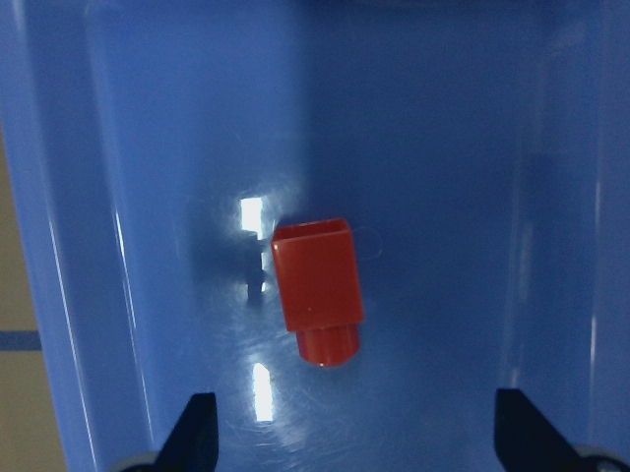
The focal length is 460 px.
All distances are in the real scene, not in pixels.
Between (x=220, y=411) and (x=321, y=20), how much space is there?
18.3 centimetres

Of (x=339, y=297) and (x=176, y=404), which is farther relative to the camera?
(x=176, y=404)

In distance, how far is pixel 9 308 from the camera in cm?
20.5

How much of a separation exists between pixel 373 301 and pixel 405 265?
0.88 inches

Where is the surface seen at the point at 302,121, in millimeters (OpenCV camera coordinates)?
(-6, -50, 196)

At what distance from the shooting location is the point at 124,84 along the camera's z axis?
0.19 meters

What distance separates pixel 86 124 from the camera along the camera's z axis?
0.625 ft

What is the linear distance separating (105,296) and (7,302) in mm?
48

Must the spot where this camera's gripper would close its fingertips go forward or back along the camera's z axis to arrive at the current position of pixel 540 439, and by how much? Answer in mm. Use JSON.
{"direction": "back", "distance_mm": 45}

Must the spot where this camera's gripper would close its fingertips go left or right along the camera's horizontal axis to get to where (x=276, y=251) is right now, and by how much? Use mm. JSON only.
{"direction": "left", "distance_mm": 28}

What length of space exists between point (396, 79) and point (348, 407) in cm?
15.3

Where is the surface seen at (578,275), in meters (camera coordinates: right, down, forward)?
(0.120, 0.018, 0.210)

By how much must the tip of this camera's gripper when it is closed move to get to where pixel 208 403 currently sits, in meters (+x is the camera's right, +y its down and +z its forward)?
(-0.045, -0.008, -0.023)

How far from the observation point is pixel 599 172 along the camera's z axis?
203 mm

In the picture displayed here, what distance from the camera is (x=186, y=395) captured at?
8.52 inches

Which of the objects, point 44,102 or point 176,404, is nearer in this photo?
point 44,102

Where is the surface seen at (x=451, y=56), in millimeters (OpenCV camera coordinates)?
(57, -77, 194)

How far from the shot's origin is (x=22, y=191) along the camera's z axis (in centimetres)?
17.6

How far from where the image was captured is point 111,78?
0.19m

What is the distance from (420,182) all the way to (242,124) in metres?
0.08

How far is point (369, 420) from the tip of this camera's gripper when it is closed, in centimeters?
7.0

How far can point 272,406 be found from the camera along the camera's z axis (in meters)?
0.22

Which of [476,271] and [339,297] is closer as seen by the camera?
[339,297]

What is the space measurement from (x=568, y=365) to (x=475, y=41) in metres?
0.16

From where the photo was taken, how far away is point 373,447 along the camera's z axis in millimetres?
224
